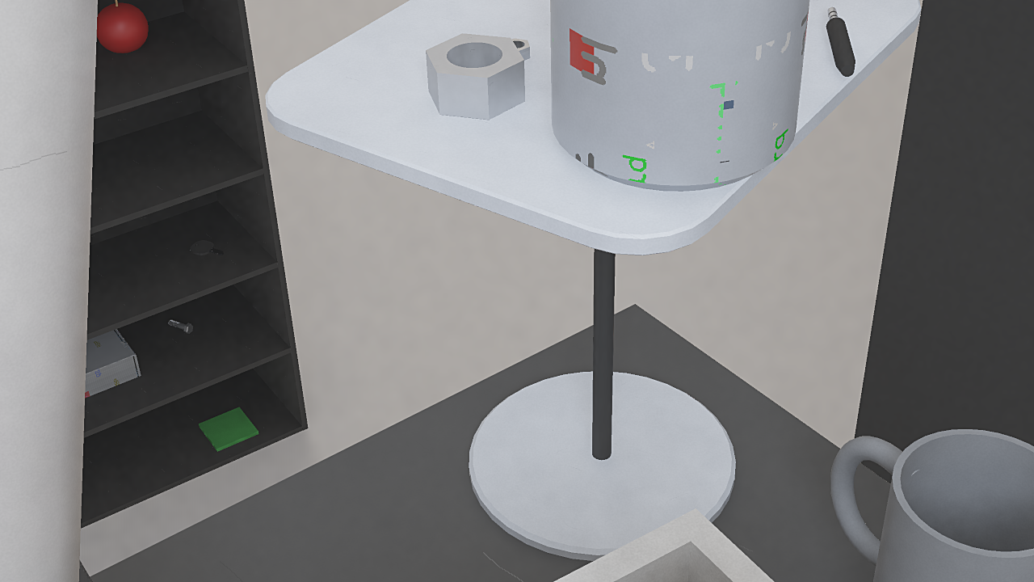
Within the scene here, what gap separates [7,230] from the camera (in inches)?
14.76

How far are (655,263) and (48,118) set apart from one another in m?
1.920

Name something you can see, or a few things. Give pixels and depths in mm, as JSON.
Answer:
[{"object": "plug", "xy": [840, 44], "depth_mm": 532}, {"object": "nut", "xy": [476, 76], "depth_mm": 497}]

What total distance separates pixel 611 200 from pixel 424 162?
0.068m

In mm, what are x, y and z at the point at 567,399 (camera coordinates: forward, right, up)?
(714, 25, -55)

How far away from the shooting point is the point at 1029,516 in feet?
1.866

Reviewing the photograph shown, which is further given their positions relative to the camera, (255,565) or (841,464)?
(255,565)

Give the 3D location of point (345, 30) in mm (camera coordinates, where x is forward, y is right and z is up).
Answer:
(2967, -360, 547)

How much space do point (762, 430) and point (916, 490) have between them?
0.444 feet

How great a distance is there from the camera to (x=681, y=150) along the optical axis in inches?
17.67

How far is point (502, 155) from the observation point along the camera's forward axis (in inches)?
19.14

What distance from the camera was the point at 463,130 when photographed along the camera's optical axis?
0.501 metres

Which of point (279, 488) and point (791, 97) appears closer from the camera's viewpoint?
point (791, 97)

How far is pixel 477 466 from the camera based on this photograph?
677 millimetres

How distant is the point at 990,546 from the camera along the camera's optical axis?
59.2cm

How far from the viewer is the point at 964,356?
36.59 inches

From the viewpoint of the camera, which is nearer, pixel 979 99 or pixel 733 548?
pixel 733 548

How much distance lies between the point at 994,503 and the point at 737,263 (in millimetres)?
1684
